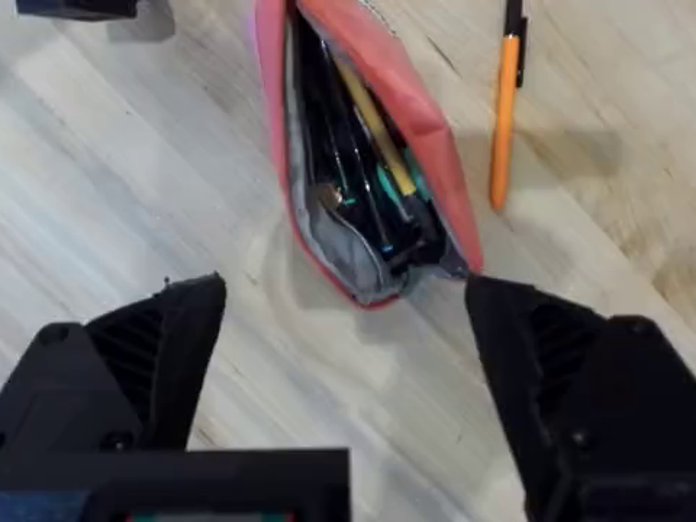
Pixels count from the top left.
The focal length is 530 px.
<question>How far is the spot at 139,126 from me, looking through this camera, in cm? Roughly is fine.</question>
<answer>approx. 38 cm</answer>
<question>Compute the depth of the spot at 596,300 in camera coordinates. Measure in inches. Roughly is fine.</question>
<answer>approx. 15 in</answer>
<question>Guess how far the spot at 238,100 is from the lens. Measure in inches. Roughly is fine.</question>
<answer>approx. 15 in</answer>
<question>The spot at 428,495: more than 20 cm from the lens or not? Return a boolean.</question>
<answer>true</answer>
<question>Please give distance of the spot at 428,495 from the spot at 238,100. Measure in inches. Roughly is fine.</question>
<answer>approx. 13 in</answer>
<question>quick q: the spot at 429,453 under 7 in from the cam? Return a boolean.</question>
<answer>false</answer>
